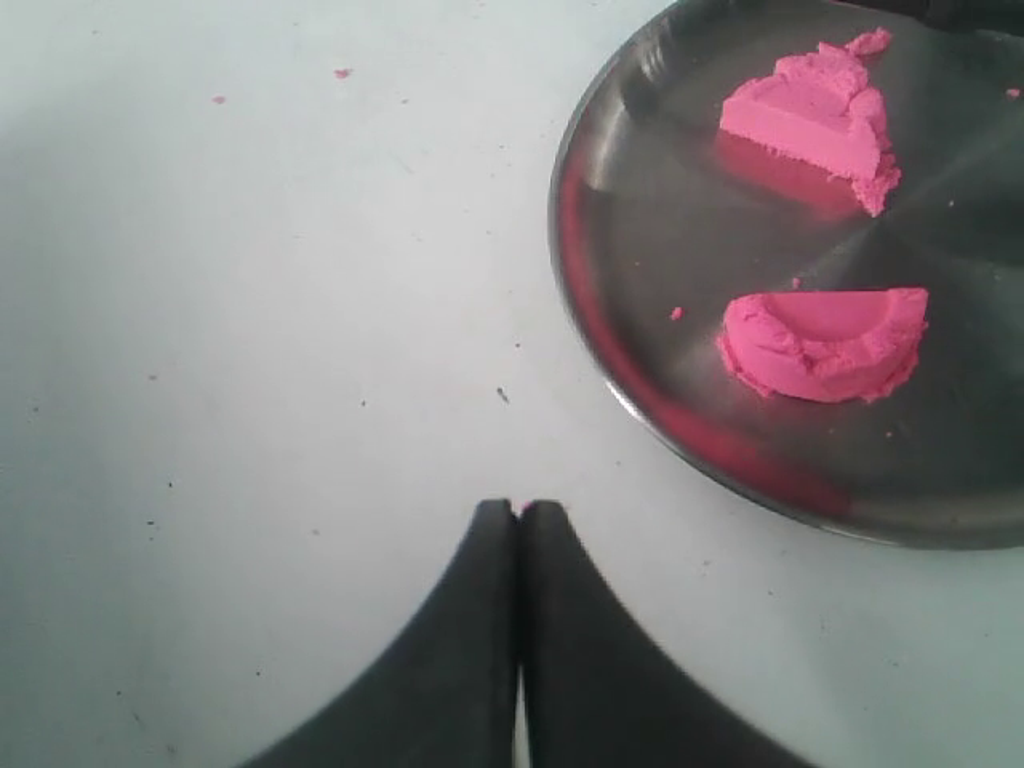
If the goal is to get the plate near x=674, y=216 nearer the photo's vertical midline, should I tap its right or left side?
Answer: Right.
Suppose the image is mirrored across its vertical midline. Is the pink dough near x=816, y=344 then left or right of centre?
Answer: Left.
